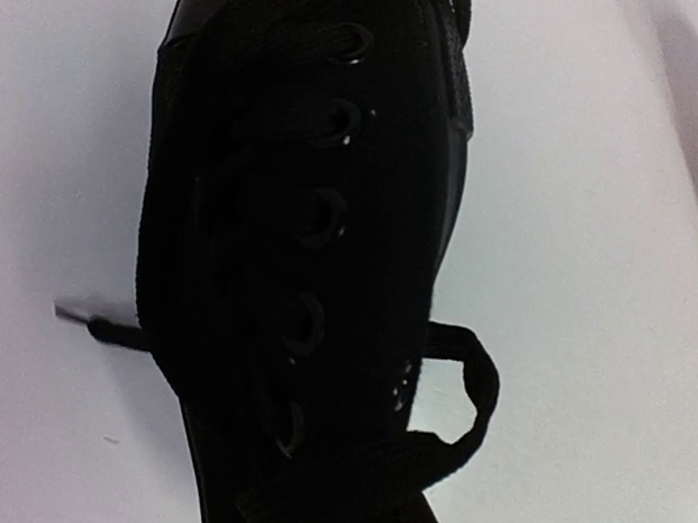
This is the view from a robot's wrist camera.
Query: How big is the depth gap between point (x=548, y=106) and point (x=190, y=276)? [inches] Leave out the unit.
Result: 5.7
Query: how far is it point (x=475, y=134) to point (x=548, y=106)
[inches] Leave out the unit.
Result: 2.2
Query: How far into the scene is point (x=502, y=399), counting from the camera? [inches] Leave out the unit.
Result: 8.3
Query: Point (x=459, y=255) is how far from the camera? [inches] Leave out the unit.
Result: 8.2
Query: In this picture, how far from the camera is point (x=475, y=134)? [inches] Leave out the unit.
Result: 8.4
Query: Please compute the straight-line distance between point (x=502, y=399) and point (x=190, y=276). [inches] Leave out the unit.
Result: 7.1
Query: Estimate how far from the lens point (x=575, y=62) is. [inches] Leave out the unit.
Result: 9.1
